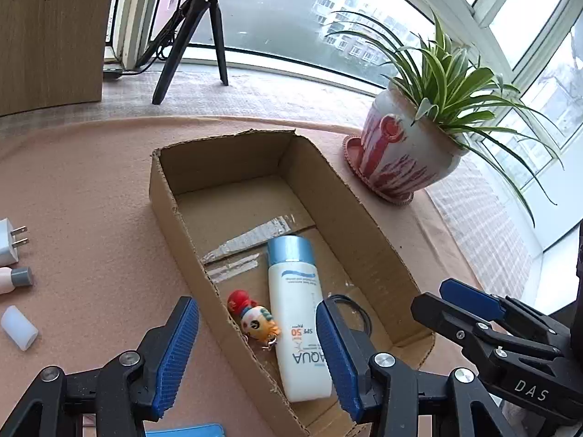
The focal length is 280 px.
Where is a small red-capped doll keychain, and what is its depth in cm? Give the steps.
Pixel: (256, 323)
Edge pixels: (227, 297), (276, 339)
Apparent span = √((276 − 227)² + (339 − 297)²) = 65 px
Physical span ≈ 5.0 cm
Distance = focal length × physical span ÷ apparent span = 280 × 5.0 ÷ 65 = 21.5 cm
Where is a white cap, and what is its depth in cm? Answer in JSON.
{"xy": [26, 333], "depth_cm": 14.3}
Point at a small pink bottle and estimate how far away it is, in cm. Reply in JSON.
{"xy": [21, 277], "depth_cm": 15.9}
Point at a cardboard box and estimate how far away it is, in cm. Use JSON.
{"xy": [223, 194], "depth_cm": 28.8}
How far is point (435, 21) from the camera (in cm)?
21.5
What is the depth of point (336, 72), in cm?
63.1
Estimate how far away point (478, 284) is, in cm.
39.1
